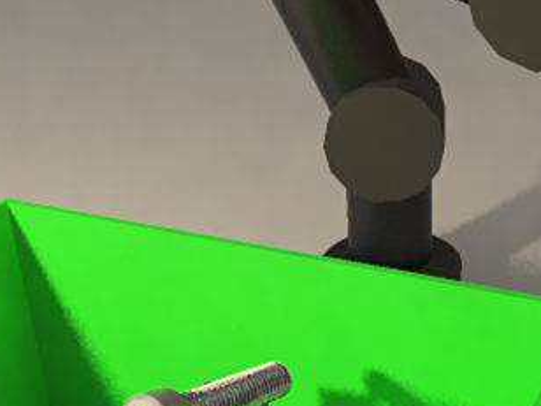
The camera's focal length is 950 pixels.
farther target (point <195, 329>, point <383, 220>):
point <383, 220>
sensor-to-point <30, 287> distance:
26.6 inches
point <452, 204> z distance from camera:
40.4 inches
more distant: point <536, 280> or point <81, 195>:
point <81, 195>
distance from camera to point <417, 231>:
31.3 inches
